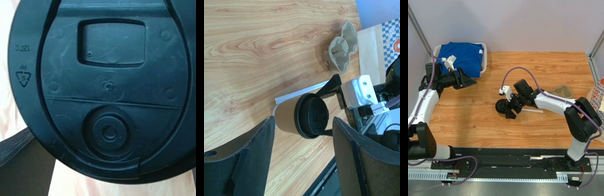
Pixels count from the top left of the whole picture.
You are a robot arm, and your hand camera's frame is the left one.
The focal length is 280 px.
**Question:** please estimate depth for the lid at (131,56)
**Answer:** 8.7 cm, roughly.

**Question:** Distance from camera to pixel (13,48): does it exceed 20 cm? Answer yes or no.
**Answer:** no

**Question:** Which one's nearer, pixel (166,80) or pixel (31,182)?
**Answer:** Looks like pixel (166,80).

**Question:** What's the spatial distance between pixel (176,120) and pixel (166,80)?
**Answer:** About 1.3 cm, straight-line.

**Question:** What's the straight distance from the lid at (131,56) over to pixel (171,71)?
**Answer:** My estimate is 1.3 cm.

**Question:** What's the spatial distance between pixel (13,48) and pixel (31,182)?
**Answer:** Roughly 5.2 cm in a straight line.

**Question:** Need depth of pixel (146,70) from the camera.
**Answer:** I'd say 8.6 cm.

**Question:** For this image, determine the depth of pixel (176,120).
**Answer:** About 8.6 cm from the camera.

